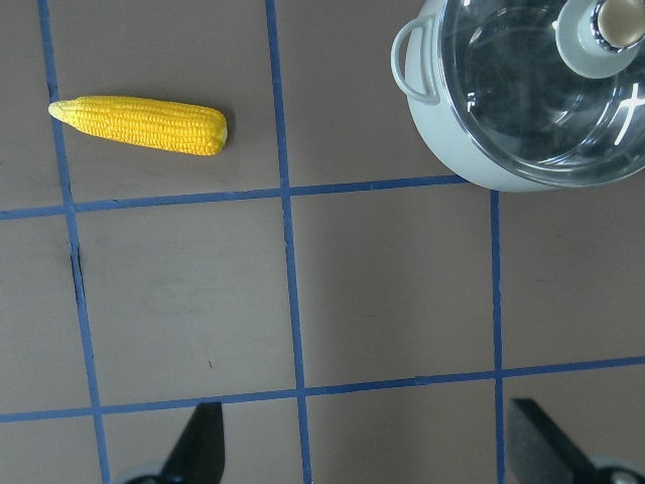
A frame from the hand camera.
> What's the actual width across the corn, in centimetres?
Maybe 4.5 centimetres.
